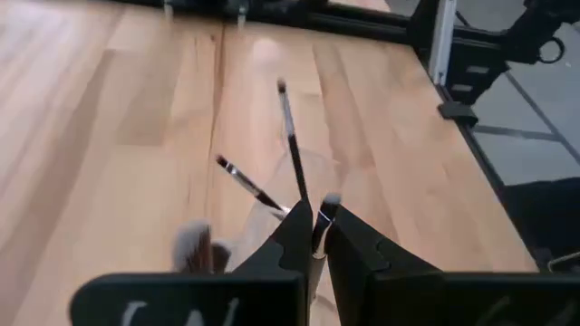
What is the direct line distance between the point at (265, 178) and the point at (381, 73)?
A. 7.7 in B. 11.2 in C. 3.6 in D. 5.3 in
B. 11.2 in
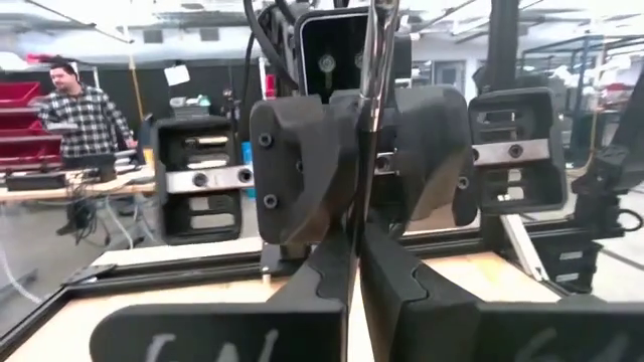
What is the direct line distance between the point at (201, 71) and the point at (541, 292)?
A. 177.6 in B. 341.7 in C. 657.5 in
A. 177.6 in
